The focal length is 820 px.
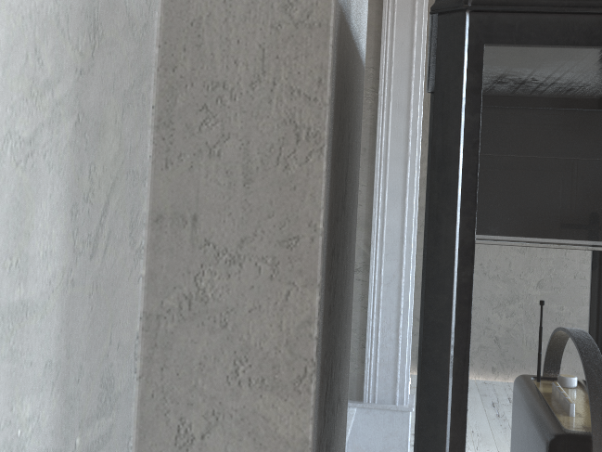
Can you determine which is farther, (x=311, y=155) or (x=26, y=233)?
(x=311, y=155)

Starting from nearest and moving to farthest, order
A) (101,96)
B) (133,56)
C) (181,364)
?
(101,96) → (133,56) → (181,364)

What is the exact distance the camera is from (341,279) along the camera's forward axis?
1.12 m

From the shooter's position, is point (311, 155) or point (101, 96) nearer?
point (101, 96)

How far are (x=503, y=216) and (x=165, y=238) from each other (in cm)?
36

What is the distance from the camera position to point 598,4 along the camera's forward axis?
763 mm

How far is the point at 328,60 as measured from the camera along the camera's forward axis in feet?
2.87

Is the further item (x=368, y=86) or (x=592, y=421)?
(x=368, y=86)

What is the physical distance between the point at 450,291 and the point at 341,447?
0.55 m

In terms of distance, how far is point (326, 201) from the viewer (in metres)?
0.89

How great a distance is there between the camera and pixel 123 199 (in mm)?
840

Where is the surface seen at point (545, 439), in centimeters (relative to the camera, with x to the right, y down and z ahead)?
(23, 20, 79)

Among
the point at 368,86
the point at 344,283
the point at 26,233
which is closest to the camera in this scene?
the point at 26,233

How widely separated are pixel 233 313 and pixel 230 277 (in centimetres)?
4

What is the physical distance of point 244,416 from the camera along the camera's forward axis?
894mm

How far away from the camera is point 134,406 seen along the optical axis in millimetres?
911

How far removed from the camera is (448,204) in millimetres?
794

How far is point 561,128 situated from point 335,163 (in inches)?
10.8

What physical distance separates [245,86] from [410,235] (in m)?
3.03

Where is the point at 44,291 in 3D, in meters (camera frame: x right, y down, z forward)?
(-0.21, 0.05, 0.68)

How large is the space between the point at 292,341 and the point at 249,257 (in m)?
0.10

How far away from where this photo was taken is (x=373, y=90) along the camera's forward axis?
3898 mm

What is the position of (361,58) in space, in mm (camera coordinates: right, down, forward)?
(92, -256, 1246)
